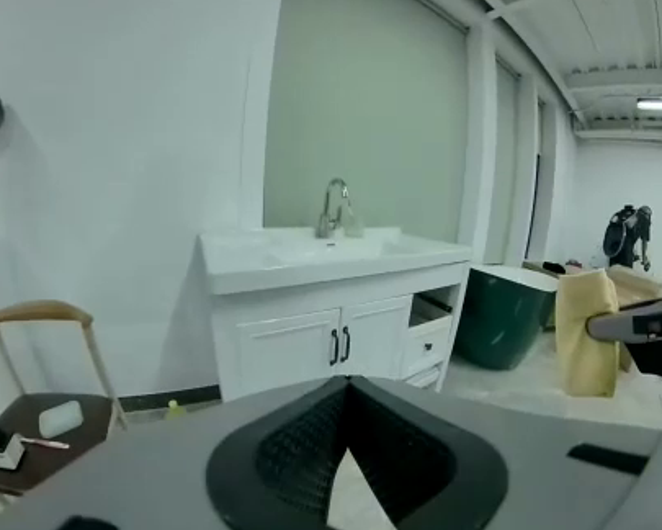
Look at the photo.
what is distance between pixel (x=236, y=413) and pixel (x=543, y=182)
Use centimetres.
398.5

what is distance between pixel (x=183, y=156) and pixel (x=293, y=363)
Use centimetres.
83.3

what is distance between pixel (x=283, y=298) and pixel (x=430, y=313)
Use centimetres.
74.1

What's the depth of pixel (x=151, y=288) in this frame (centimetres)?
86.5

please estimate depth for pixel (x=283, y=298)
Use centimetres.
60.4

